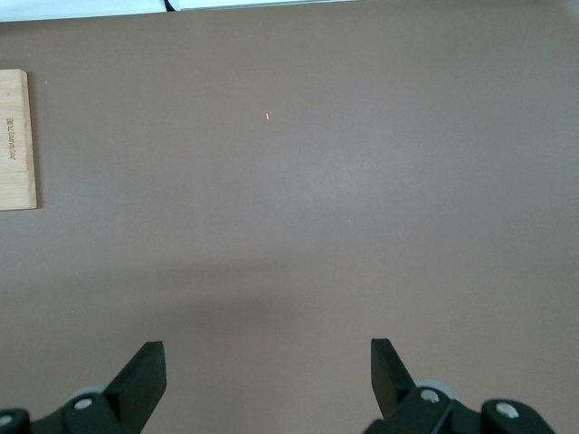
how far the spot at column 175, row 39 from the spot at column 151, row 171
Answer in centimeters. Leave out the unit. 23.6
Depth estimate for the spot at column 416, row 331, please. Answer in centimeters. Leave out the unit. 61.4
Which is the more distant of the spot at column 359, row 128 and the spot at column 403, row 391? spot at column 359, row 128
Checking: how far is the spot at column 175, row 39 from my camera right now (centimeters)? Leave out the unit. 61.0
Tell me how far into the scene the spot at column 151, row 171 sits, measured from the camera. Answer in centimeters. Leave out the unit. 61.3
From the camera's point of view, is the spot at column 520, row 254 more than 200 cm away? Nope.
Please tell me the depth of the spot at column 479, row 320 as seen from the camera. Answer in centimeters. Leave out the unit. 61.4
Compute the norm of the vector from the spot at column 416, row 331 to the spot at column 479, row 320. Answer in centimeters. Leave out the unit. 11.2
